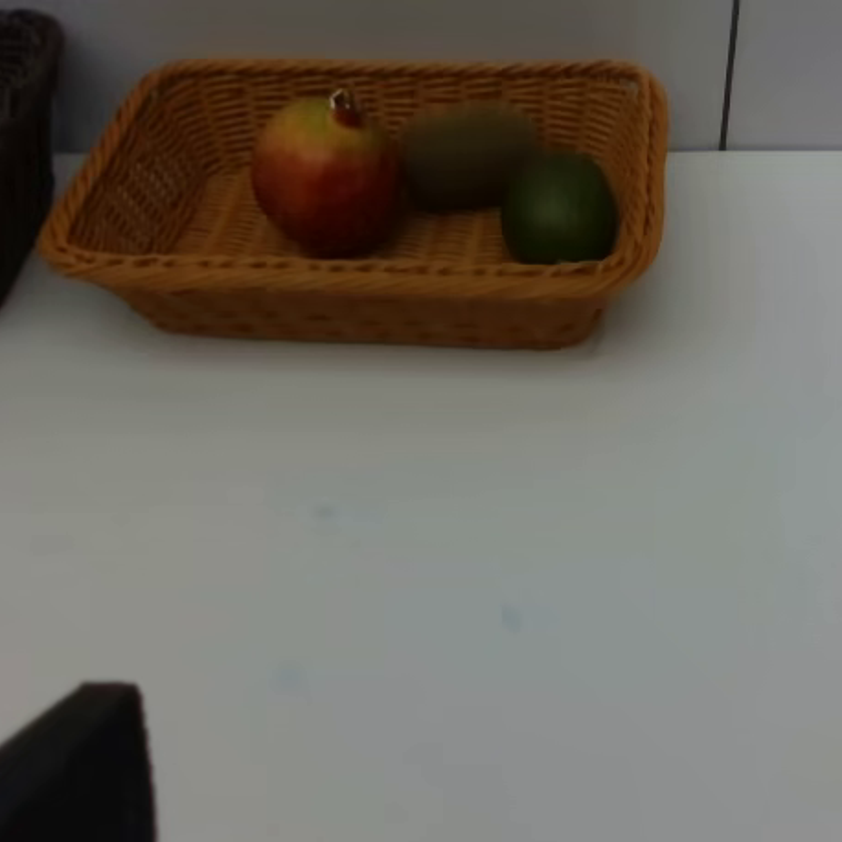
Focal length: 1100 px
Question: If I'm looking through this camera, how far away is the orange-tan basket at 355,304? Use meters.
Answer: 0.532 m

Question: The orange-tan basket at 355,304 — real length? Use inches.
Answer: 11.7 in

